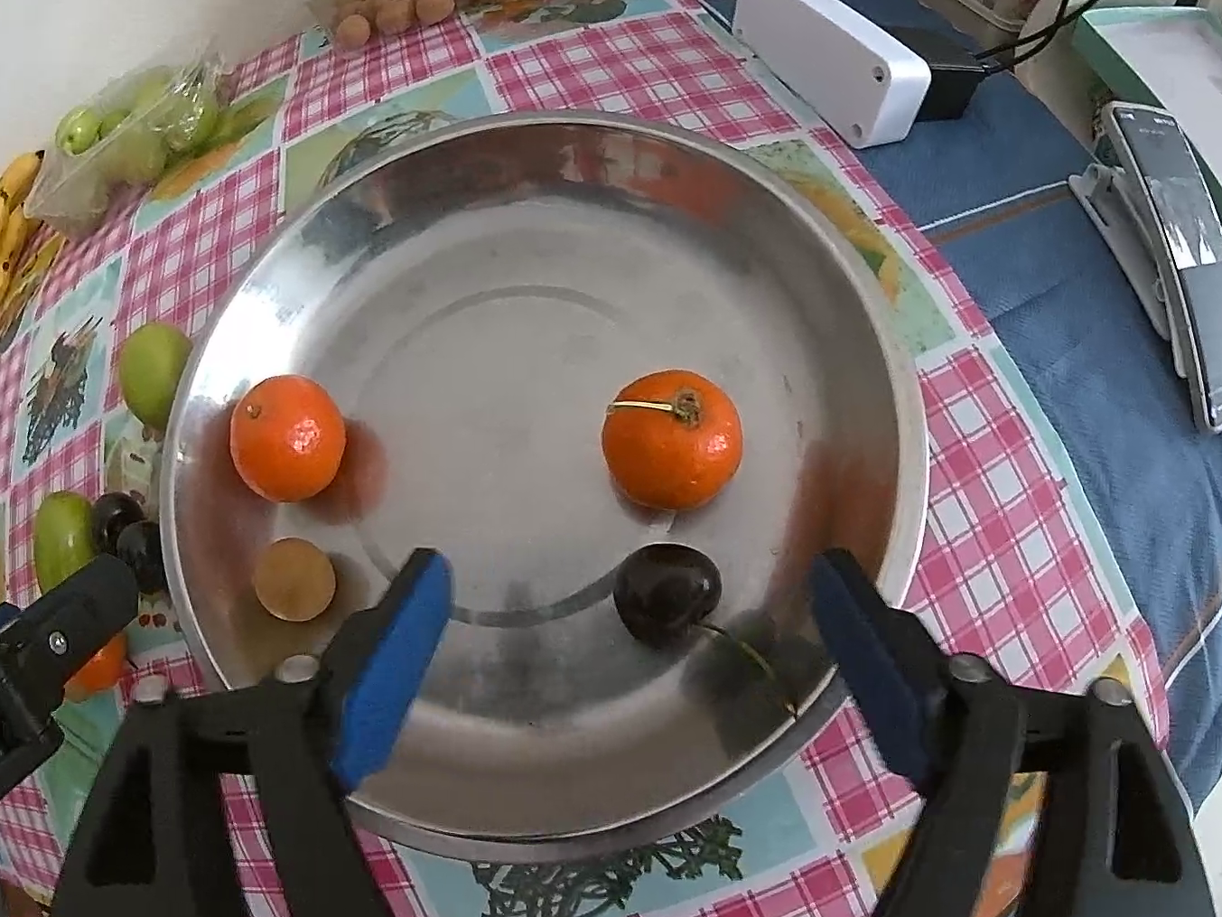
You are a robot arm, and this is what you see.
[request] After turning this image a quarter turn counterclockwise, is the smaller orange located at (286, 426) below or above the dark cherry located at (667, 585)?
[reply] below
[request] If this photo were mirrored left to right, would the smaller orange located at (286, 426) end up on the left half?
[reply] no
